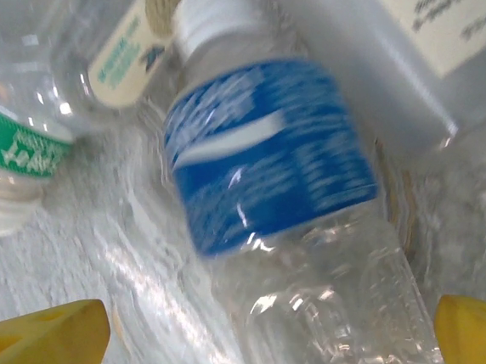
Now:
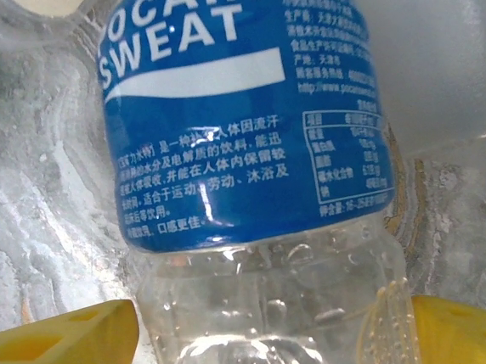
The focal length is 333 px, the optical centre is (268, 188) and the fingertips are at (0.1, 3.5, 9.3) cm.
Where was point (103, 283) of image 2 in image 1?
[167, 290]
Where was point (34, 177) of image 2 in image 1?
[115, 216]
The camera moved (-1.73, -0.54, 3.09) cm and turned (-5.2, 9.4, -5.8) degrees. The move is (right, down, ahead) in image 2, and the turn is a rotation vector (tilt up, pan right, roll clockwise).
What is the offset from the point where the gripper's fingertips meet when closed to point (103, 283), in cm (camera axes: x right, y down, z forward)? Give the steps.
In image 1: (167, 290)
Lens distortion: small
Corrected for the turn = (167, 290) rotated by (5.2, -9.4, 5.8) degrees = (98, 250)
Parallax in y = 250 − 283 = -33 px
Pixels from centre = 250 − 188 = 62 px
Depth = (focal length × move down − pixels from centre × move ahead) ÷ parallax = (333 × (-0.54) − 62 × 3.09) ÷ (-33) = (-179.82 − 191.58) ÷ (-33) = -371.4 ÷ (-33) = 11.3 cm
Right of the camera = (x − centre x) × depth ÷ focal length = (103 − 268) × 11.3 ÷ 333 = -5.6 cm
Down from the camera = (y − centre y) × depth ÷ focal length = (283 − 188) × 11.3 ÷ 333 = 3.2 cm
From the fingertips = (right, down, depth) − fingertips = (-5.6, 3.2, 11.3) − (0.1, 3.5, 9.3) = (-5.7, -0.3, 2.0) cm
Between the fingers? no
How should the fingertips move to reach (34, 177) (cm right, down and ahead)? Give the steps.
In image 1: (115, 216)
Lens distortion: small
Corrected for the turn = (115, 216) rotated by (5.2, -9.4, 5.8) degrees = (42, 167)
Parallax in y = 167 − 177 = -10 px
Pixels from centre = 167 − 188 = -21 px
Depth = (focal length × move down − pixels from centre × move ahead) ÷ parallax = (333 × (-0.54) − (-21) × 3.09) ÷ (-10) = (-179.82 − (-64.89)) ÷ (-10) = -114.93 ÷ (-10) = 11.5 cm
Right of the camera = (x − centre x) × depth ÷ focal length = (34 − 268) × 11.5 ÷ 333 = -8.1 cm
Down from the camera = (y − centre y) × depth ÷ focal length = (177 − 188) × 11.5 ÷ 333 = -0.4 cm
From the fingertips = (right, down, depth) − fingertips = (-8.1, -0.4, 11.5) − (0.1, 3.5, 9.3) = (-8.2, -3.9, 2.2) cm
Between the fingers? no
